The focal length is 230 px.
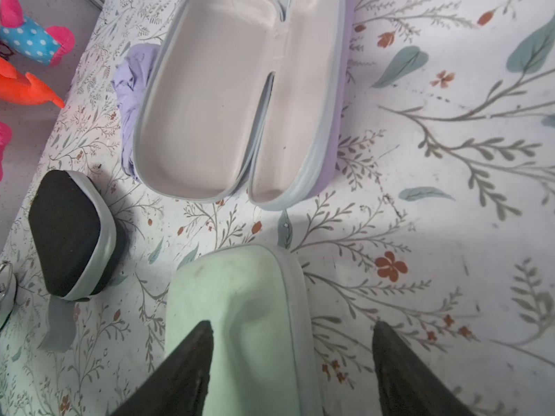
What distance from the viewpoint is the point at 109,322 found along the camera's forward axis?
0.774ft

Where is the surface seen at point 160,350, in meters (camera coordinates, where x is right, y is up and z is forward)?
(-0.090, -0.104, 0.190)

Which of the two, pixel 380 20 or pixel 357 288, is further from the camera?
pixel 380 20

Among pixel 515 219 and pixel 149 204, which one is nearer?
pixel 515 219

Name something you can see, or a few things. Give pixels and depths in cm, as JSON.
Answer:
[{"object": "closed mint green sleeve", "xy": [237, 288], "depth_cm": 11.4}]

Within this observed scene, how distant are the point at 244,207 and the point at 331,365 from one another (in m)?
0.11

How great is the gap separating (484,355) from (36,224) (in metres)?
0.41

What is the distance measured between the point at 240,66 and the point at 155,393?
0.22m

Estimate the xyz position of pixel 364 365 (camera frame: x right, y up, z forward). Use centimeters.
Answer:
(4.4, -7.3, 11.4)

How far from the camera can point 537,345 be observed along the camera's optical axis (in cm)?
8.5

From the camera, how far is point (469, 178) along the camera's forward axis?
10.9 cm

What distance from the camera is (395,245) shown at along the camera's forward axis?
0.392 ft

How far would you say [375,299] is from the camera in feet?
0.39

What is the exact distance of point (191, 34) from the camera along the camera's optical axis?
0.20 metres

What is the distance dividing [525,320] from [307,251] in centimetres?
10.1

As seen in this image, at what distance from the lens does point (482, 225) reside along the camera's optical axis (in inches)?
4.02

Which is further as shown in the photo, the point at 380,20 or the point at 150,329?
the point at 150,329

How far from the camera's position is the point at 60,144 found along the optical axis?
0.46 m
